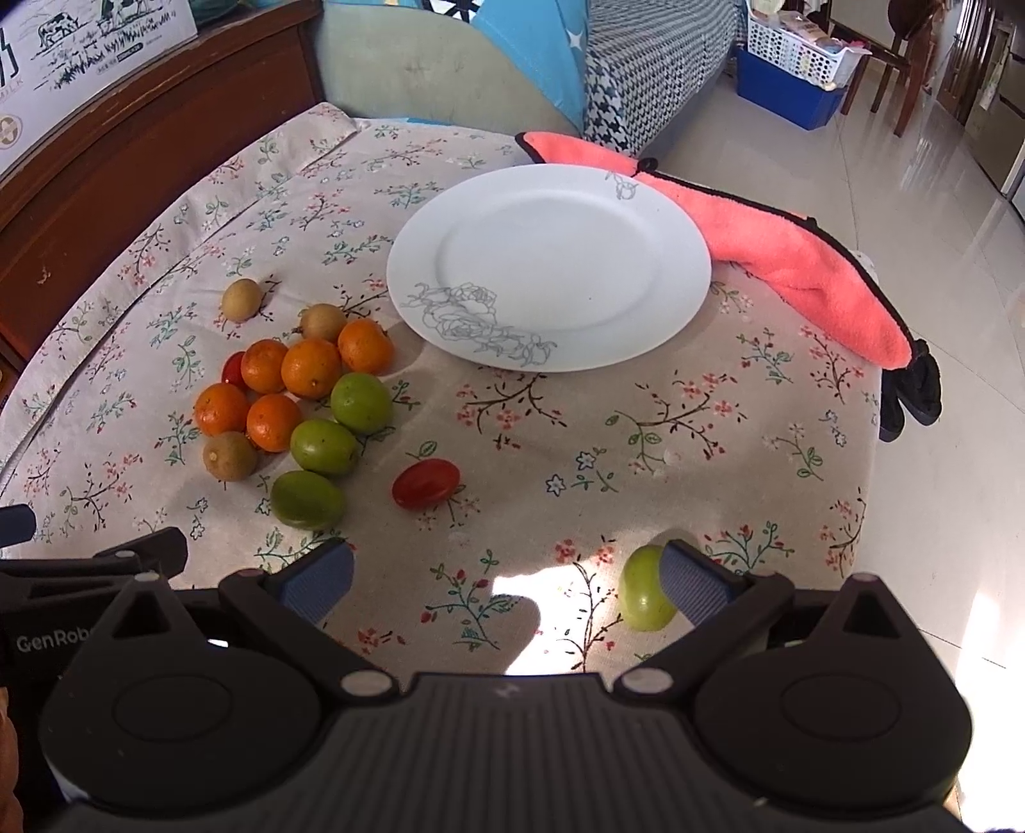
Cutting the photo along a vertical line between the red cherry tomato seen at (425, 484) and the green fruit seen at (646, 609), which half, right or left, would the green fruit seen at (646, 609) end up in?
Right.
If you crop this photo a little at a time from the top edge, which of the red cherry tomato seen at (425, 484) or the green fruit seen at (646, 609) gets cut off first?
The red cherry tomato.
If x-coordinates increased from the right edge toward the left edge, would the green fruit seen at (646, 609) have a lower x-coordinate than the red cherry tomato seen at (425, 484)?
Yes.
